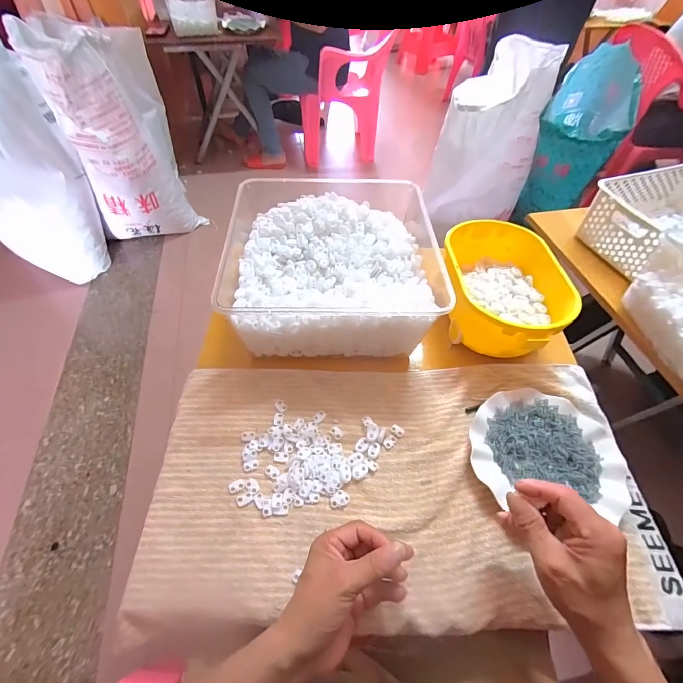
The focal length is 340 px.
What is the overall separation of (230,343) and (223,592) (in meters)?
0.35

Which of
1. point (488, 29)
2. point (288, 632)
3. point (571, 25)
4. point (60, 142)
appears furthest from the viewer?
point (488, 29)

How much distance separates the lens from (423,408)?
1.637 feet

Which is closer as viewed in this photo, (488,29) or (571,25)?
(571,25)

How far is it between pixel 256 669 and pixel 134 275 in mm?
1425

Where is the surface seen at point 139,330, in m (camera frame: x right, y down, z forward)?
(-0.699, -0.038, 1.165)

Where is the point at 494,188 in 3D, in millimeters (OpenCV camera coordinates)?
(567, -571, 1300)

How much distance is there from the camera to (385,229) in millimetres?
571

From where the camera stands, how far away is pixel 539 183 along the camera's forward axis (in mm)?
1230

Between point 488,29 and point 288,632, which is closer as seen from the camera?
point 288,632

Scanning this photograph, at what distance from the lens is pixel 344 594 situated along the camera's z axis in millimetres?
295

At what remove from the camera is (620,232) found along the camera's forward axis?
67.1 cm

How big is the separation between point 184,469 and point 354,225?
43.9cm

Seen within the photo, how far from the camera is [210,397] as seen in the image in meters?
0.48

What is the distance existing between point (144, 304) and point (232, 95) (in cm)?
123.3

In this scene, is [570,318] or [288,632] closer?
[288,632]

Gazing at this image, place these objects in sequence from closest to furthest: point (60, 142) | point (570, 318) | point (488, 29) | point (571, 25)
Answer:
1. point (570, 318)
2. point (60, 142)
3. point (571, 25)
4. point (488, 29)

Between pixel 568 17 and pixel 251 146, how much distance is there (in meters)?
1.66

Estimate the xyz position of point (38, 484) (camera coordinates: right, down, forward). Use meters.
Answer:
(-0.778, 0.366, 0.856)

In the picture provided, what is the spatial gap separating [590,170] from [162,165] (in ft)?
4.99

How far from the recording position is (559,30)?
158.4 cm

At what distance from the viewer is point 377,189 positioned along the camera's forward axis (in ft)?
6.15

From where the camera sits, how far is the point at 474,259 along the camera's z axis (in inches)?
25.65
